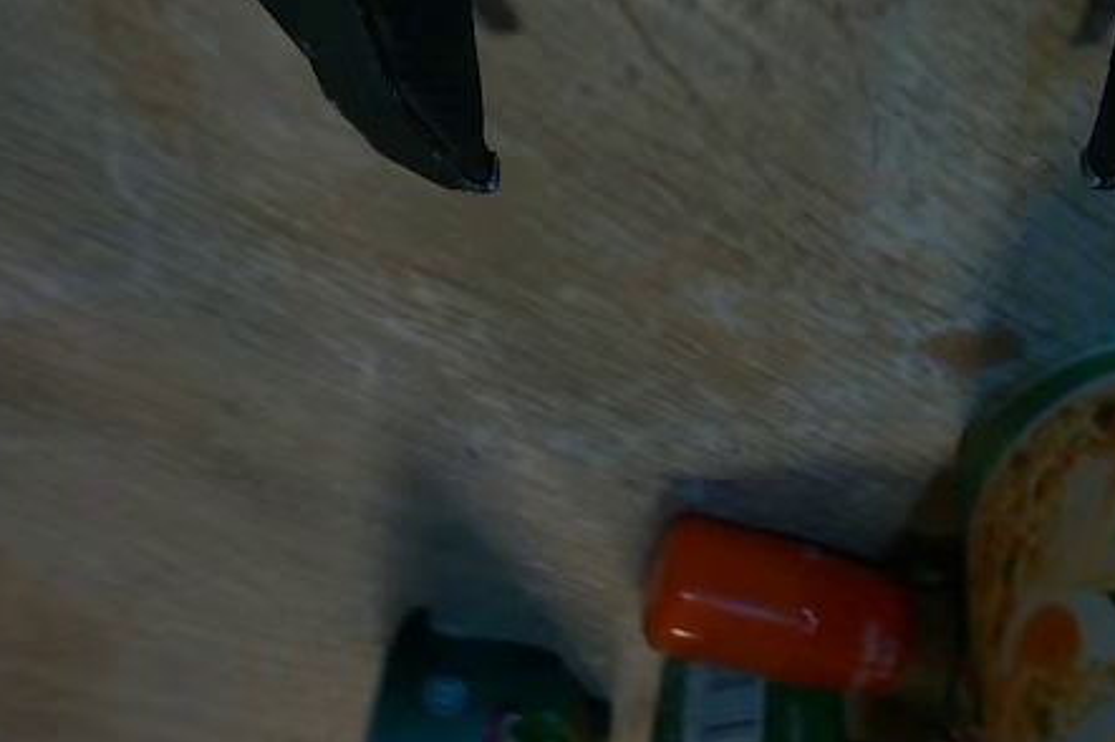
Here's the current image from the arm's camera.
(1) how wide is the small red cap, more than 38 millimeters?
Solution: No
(2) What is the true length of the small red cap, not its size in pixels? Reply in plain English.
Solution: Maybe 57 millimeters.
